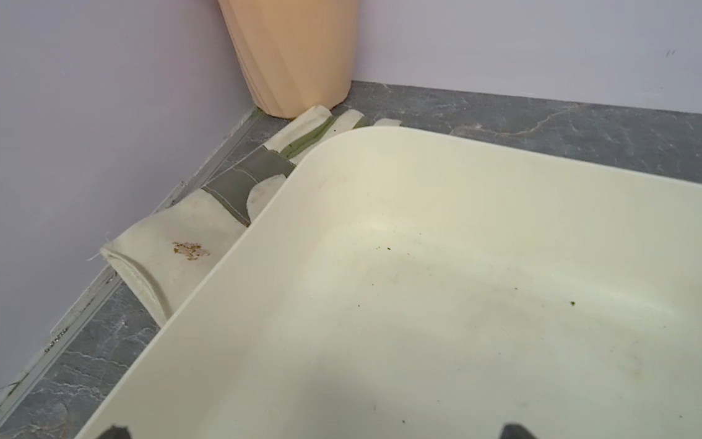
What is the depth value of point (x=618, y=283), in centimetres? 26.3 cm
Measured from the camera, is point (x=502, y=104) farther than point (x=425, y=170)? Yes
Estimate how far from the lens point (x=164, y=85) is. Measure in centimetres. 37.2 cm
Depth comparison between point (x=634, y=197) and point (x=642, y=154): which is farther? Point (x=642, y=154)
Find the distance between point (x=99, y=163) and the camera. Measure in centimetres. 32.2 cm
